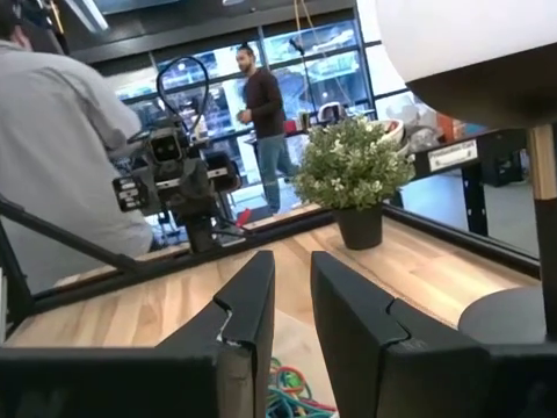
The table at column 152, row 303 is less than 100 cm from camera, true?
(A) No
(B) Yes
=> B
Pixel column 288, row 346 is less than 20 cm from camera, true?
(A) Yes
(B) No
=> B
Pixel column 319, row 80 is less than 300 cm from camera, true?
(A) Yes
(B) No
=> B
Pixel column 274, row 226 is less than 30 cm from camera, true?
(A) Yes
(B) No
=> B
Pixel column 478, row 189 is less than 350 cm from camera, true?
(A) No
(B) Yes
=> B
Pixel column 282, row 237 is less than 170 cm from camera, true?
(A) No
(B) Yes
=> B
